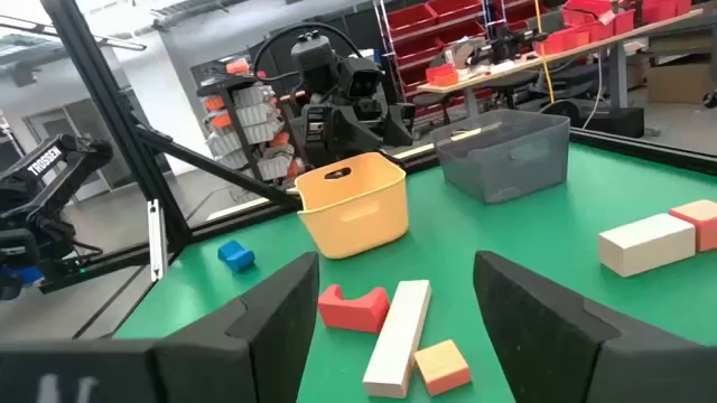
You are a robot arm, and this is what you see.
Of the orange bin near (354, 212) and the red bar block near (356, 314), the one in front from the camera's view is the red bar block.
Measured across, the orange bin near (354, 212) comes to 12.8 cm.
